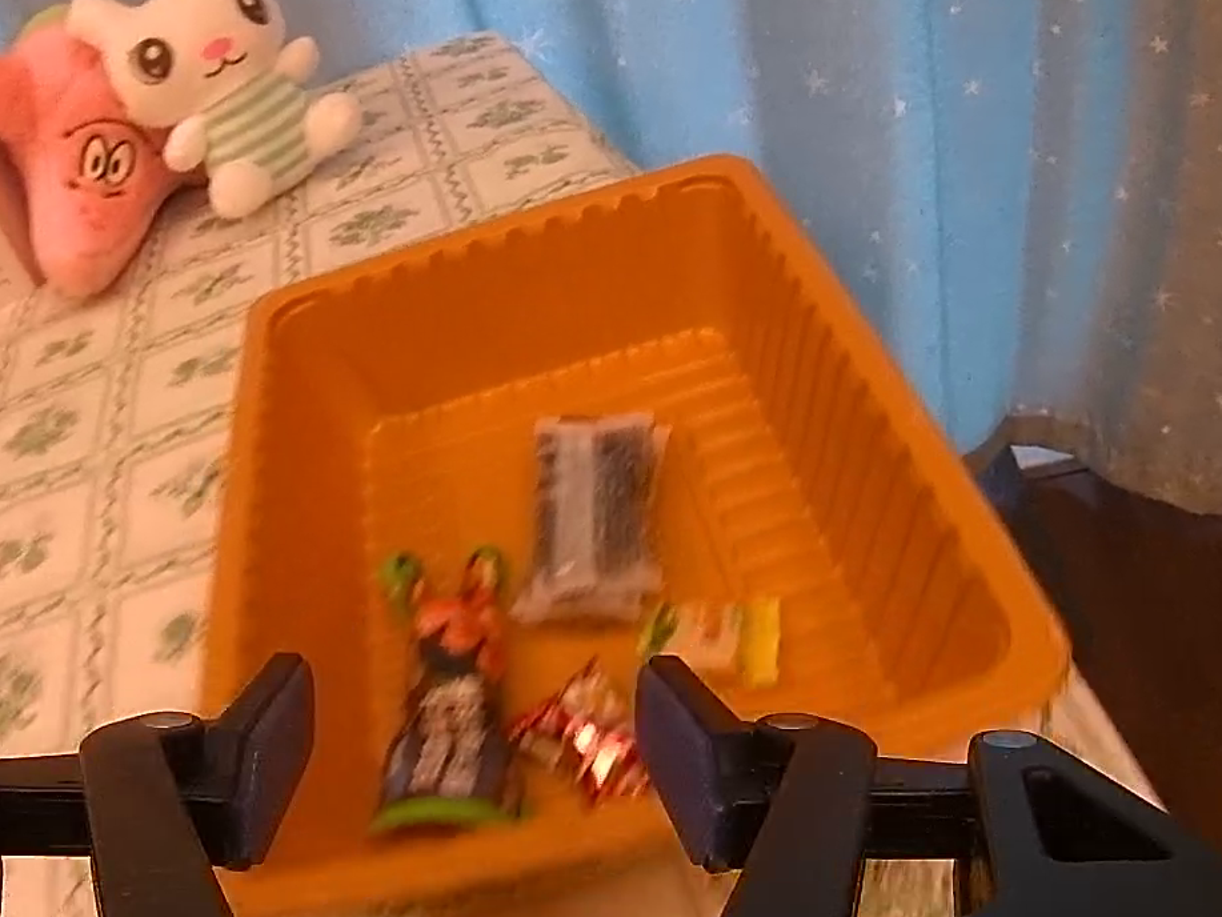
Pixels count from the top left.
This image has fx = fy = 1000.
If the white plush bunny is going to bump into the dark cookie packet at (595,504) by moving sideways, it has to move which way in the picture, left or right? right
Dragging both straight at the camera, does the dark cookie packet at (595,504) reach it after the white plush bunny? no
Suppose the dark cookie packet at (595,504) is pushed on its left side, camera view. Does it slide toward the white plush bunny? no
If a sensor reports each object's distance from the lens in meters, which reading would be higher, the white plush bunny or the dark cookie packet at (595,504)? the white plush bunny
